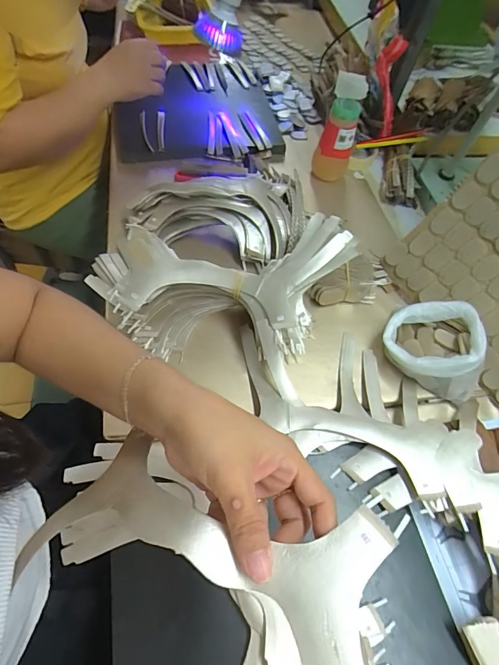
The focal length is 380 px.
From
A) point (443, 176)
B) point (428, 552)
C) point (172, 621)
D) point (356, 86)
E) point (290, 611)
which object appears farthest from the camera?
point (443, 176)

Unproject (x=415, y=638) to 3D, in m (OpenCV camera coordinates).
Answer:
(0.151, 0.278, 0.347)

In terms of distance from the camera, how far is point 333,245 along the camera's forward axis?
0.48m

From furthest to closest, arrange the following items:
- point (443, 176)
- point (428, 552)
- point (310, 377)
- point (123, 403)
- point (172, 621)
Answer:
point (443, 176) > point (310, 377) > point (428, 552) > point (172, 621) > point (123, 403)

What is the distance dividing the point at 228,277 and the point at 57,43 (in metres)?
0.48

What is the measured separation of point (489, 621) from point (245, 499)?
0.30 meters

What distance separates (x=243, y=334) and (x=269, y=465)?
0.29 m

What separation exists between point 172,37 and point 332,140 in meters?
0.57

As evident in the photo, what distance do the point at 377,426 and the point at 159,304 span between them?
0.30 m

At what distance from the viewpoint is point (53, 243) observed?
836 mm

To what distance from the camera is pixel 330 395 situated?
482 mm

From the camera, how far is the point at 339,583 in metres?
0.21

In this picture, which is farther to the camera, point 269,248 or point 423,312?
point 269,248

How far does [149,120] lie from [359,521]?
2.463 ft

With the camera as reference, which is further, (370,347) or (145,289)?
(370,347)

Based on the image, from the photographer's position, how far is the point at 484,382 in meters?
0.51

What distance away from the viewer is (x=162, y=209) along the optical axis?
582 mm

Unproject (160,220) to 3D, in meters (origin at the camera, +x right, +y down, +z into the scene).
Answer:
(-0.130, -0.163, 0.559)

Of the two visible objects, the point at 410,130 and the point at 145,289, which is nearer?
the point at 145,289

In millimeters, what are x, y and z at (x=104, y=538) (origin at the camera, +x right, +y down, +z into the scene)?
(-137, 194, 361)

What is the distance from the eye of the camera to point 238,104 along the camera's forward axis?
0.81 m

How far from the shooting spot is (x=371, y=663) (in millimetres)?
322

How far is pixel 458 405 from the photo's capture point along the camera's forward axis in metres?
0.49
